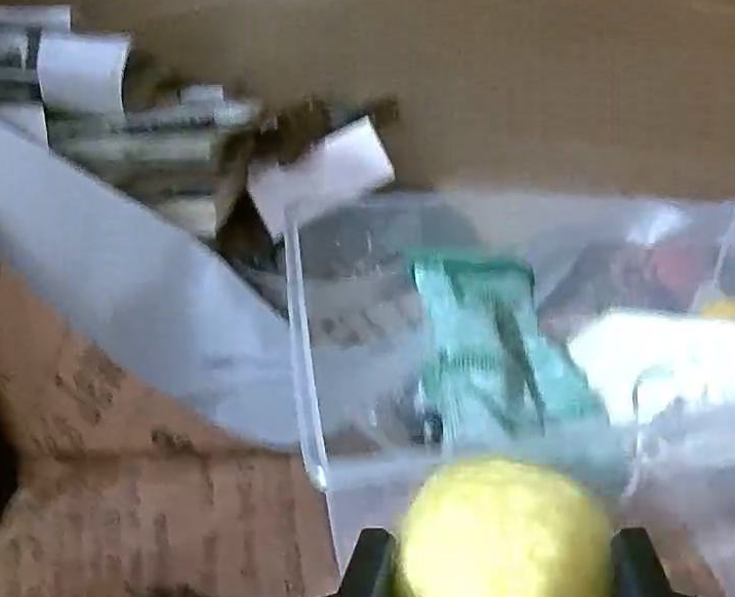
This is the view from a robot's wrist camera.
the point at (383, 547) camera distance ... 105 mm.
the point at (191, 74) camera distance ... 358 mm.
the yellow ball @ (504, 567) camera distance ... 94 mm.
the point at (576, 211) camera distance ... 307 mm.
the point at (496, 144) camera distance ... 393 mm.
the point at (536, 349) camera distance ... 234 mm.
